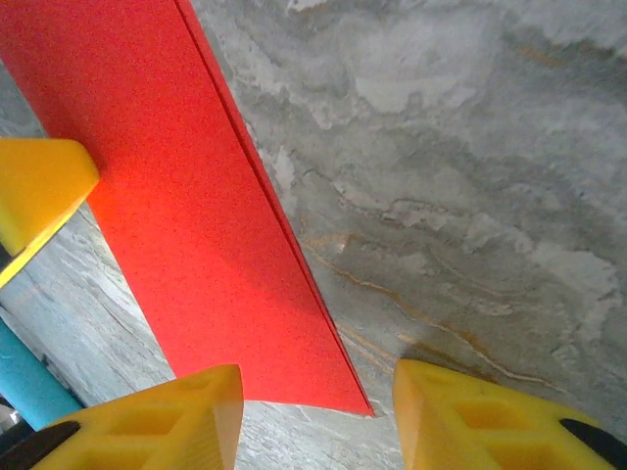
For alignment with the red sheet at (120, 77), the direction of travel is left.
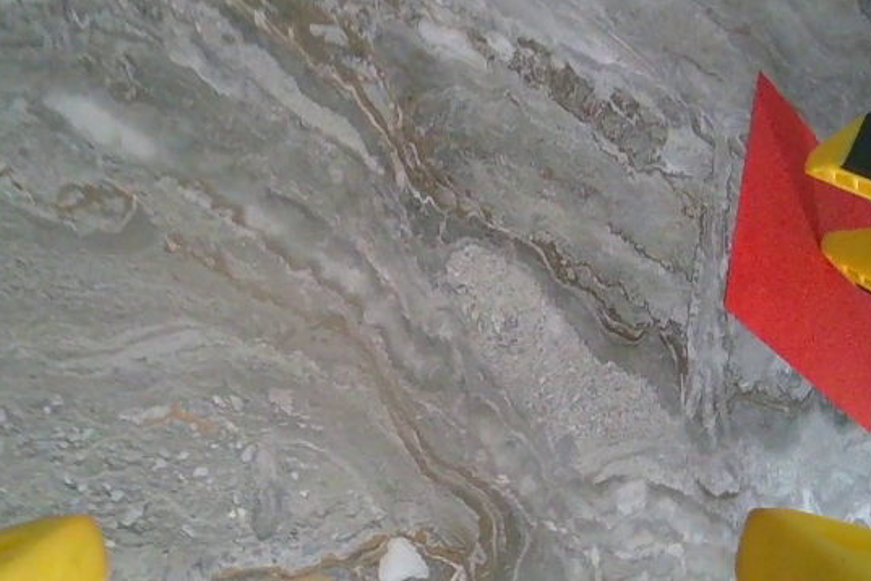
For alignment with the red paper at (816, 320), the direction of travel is right.
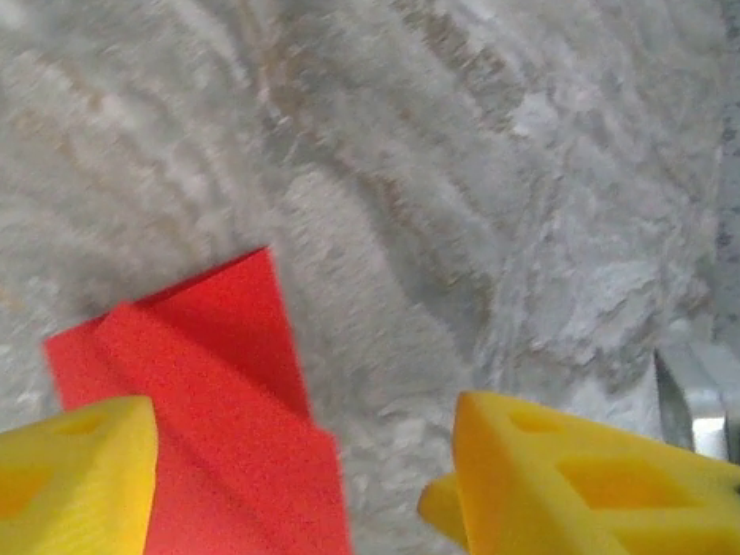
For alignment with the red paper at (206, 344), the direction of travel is left.
